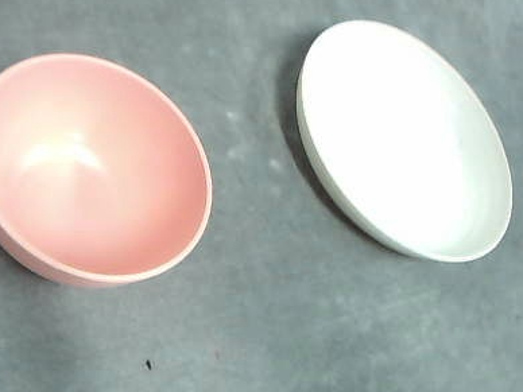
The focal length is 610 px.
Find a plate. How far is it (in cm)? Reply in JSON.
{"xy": [405, 136], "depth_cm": 49.4}
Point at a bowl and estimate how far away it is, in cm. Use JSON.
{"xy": [90, 166], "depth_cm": 34.6}
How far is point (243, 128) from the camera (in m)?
0.420
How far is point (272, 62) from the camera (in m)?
0.456
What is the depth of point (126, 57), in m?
0.396
